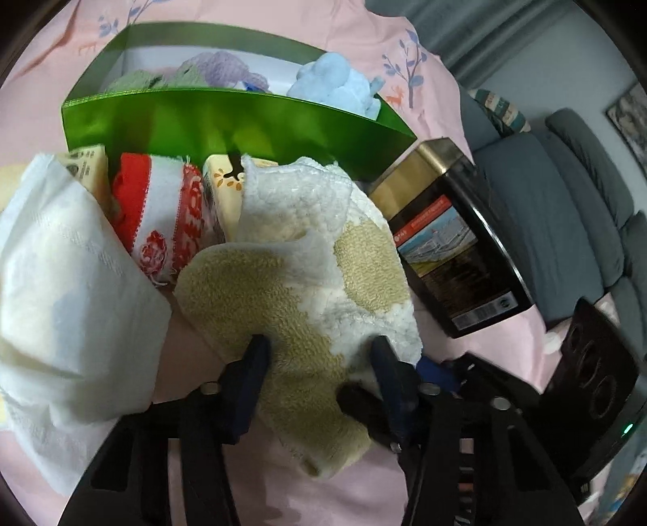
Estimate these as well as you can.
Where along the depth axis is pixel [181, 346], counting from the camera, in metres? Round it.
Around 0.10m.
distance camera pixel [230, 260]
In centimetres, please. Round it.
Estimated at 10cm.
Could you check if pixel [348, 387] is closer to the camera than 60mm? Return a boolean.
False
